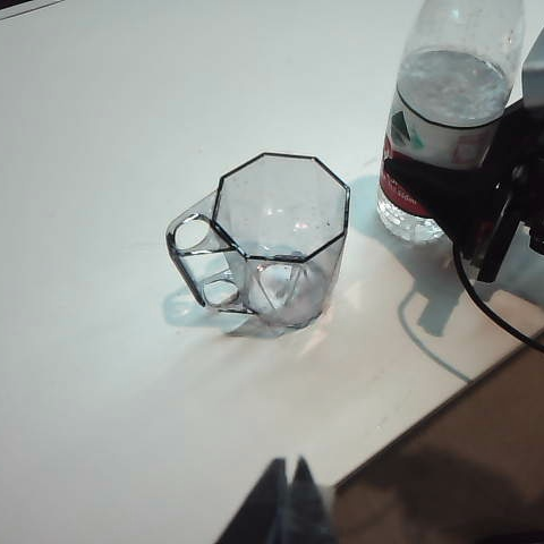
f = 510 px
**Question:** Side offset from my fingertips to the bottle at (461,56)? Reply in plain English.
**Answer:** Compared with the fingertips, the bottle at (461,56) sits off to the side by 7.4 cm right.

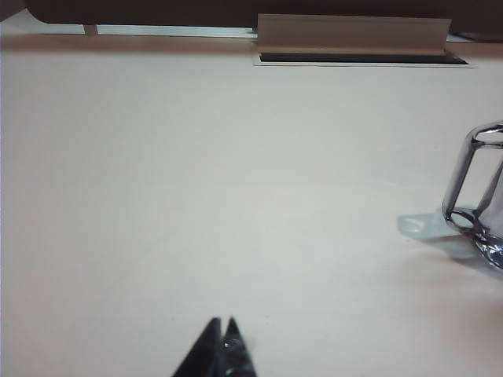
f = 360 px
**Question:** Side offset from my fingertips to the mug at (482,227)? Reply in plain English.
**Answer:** Compared with the fingertips, the mug at (482,227) sits off to the side by 17.7 cm right.

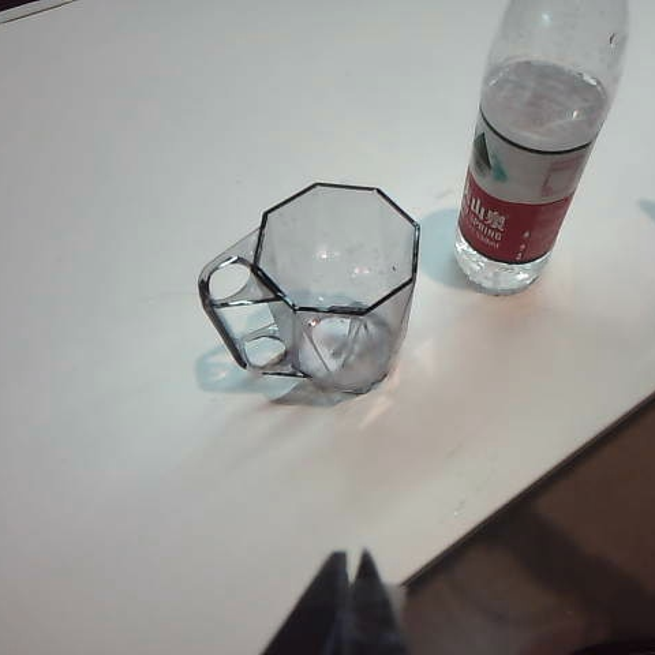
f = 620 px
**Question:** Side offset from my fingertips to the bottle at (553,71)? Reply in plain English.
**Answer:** Compared with the fingertips, the bottle at (553,71) sits off to the side by 7.2 cm right.

